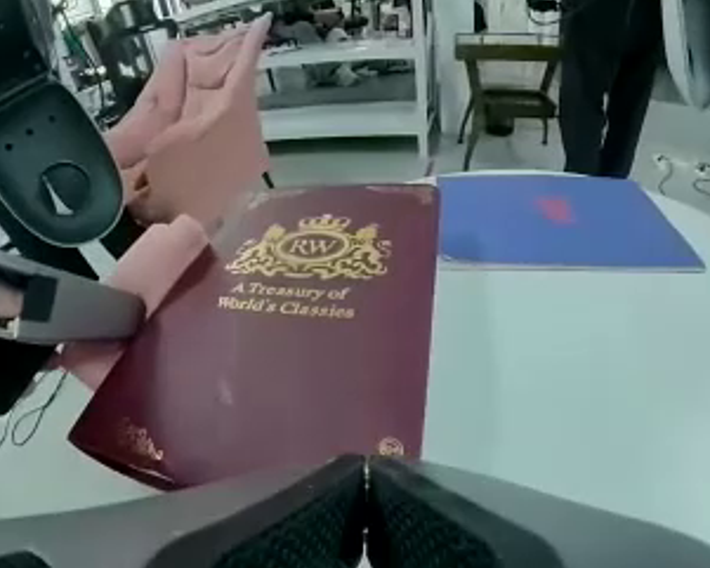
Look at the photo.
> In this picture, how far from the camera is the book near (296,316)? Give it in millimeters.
172
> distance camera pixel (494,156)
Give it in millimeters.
1812
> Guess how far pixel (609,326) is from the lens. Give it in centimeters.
18.8
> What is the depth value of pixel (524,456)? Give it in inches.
5.8
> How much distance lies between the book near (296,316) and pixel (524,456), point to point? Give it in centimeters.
12.8
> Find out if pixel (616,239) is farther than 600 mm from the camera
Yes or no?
no
